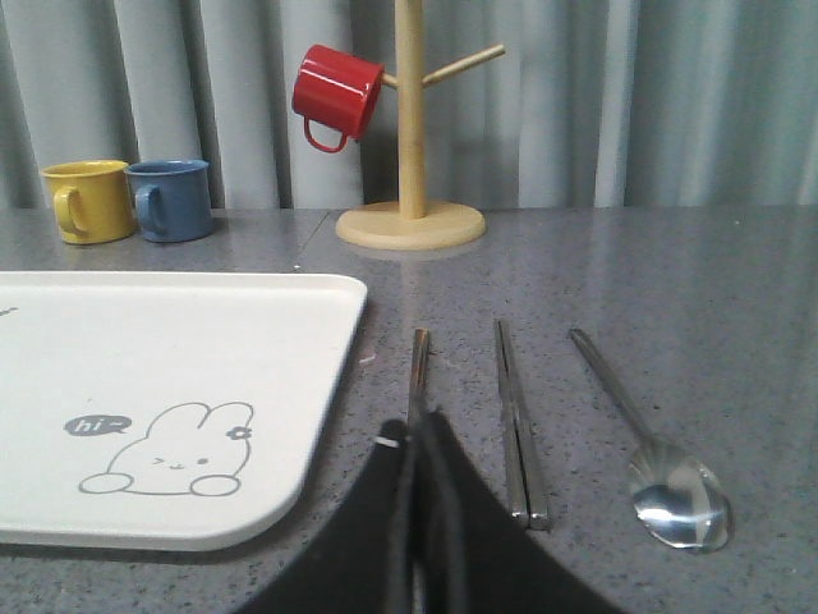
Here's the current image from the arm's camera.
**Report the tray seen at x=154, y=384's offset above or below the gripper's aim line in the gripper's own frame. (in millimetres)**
down 97

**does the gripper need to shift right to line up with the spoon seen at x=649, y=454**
Yes.

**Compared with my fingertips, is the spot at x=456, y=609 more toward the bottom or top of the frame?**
Bottom.

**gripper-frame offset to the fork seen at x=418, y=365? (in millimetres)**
right 3, down 94 and forward 223

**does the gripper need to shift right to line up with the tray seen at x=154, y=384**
No.

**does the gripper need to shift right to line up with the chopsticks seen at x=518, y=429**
Yes.

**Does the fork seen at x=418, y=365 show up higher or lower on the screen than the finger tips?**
Higher.

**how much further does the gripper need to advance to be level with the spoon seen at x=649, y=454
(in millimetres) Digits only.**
139

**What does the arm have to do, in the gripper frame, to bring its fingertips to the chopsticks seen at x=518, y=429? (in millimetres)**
right 49, down 94 and forward 158

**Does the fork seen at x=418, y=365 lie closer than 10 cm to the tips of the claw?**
No.

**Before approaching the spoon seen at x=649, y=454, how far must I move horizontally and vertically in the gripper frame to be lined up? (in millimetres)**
right 104 and down 94

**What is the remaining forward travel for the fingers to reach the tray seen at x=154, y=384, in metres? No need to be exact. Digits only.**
0.21

